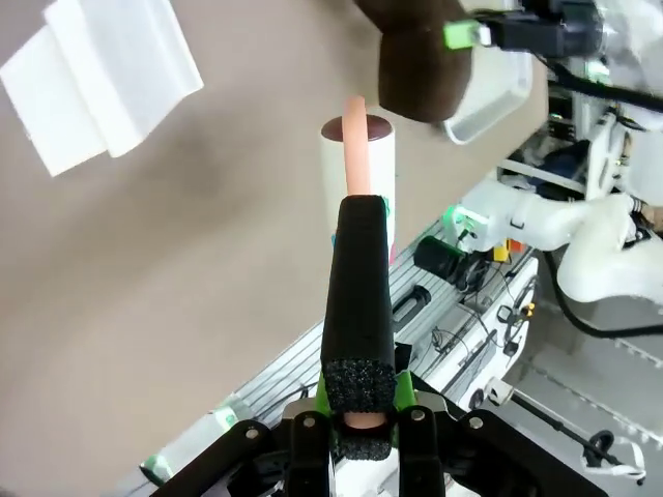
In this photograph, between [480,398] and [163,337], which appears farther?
[480,398]

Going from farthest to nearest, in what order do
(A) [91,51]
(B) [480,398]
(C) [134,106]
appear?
(B) [480,398], (C) [134,106], (A) [91,51]

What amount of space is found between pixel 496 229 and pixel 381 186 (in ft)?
2.260

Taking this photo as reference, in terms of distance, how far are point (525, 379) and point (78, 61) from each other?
10.600ft

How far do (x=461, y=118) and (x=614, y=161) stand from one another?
6.785 ft

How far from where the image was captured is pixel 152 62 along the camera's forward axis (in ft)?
0.719

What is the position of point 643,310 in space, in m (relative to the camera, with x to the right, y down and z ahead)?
(2.722, 0.488, 2.454)

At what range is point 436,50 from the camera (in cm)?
28.5

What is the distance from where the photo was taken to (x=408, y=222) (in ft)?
1.766

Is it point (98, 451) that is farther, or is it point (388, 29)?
point (98, 451)

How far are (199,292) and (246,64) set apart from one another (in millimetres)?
227

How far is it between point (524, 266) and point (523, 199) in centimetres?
41.4

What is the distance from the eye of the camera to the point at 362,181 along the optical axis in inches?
7.02

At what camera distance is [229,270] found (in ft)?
1.247

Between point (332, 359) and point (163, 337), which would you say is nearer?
point (332, 359)

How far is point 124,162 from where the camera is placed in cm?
27.3

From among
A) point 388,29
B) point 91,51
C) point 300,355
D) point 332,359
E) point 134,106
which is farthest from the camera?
point 300,355

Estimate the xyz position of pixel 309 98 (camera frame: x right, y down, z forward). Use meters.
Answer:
(-0.024, -0.158, 0.360)

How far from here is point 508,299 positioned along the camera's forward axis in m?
1.050

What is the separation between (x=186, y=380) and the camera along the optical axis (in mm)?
396

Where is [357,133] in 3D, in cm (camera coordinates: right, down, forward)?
(1.2, -5.9, 17.6)

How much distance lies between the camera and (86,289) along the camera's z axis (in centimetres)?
28.7

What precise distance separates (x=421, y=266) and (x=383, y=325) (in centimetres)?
74.7
